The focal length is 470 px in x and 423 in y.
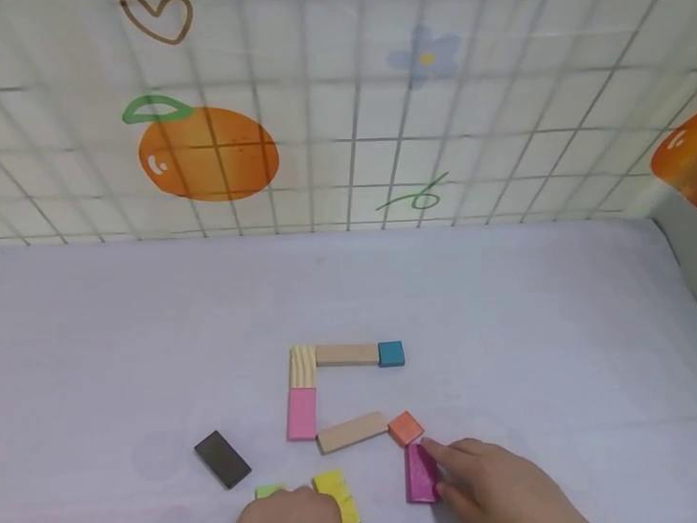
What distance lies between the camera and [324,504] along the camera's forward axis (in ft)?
1.297

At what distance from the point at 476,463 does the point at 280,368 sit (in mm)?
243

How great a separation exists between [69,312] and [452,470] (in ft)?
1.649

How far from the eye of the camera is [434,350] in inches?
22.54

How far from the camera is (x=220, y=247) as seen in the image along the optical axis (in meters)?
0.682

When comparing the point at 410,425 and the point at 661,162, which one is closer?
the point at 410,425

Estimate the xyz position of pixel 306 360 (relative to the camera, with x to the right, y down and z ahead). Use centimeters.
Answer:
(-5.0, 13.0, 56.0)

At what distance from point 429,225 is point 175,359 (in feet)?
1.338

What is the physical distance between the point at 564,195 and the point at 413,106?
29.6 cm

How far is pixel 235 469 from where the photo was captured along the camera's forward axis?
0.488 m

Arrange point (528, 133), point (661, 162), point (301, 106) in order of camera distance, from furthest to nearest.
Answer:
1. point (661, 162)
2. point (528, 133)
3. point (301, 106)

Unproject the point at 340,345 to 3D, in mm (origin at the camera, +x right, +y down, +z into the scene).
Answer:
(-10, 112, 571)

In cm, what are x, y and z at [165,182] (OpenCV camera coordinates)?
(-22.4, -10.7, 57.8)

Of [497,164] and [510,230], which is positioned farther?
[510,230]

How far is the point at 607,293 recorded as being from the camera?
63.1cm

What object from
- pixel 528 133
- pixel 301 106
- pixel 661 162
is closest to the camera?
pixel 301 106

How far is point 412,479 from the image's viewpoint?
480mm

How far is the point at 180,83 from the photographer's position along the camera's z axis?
1.509 ft

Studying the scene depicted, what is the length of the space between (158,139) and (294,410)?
363mm

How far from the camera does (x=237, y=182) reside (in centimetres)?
59.7

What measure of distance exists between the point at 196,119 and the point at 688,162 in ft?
1.970

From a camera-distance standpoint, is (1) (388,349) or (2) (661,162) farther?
(2) (661,162)

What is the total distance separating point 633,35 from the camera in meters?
0.453
